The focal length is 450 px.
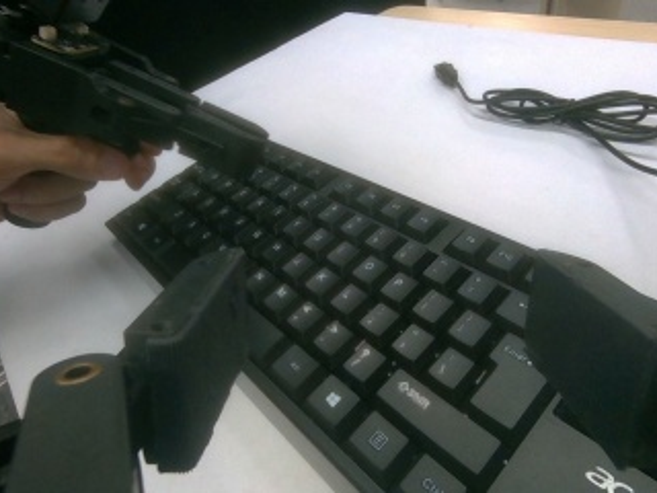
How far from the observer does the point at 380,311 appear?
195 mm

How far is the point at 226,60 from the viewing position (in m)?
0.583

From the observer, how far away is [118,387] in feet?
0.207

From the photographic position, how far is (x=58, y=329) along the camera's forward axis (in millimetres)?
269

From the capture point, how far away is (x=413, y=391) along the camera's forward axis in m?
0.166

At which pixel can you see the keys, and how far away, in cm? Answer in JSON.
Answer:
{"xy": [374, 257], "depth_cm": 21.8}

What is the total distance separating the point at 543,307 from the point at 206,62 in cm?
57.2

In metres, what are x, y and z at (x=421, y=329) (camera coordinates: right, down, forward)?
(0.039, 0.034, 0.183)

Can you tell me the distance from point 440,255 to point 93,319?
0.204 meters

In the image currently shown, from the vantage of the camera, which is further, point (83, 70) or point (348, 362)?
point (83, 70)

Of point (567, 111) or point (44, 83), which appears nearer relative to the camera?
point (44, 83)

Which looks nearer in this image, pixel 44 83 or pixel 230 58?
pixel 44 83

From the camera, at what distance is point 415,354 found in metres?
0.176

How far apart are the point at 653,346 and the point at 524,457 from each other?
0.328 feet

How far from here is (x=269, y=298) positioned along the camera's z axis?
21.8 centimetres

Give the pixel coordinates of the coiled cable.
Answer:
(590, 107)

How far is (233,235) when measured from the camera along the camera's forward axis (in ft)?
0.860

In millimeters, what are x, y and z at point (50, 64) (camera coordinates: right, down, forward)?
(-120, -79, 197)

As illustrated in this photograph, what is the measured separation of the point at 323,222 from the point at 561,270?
174 mm
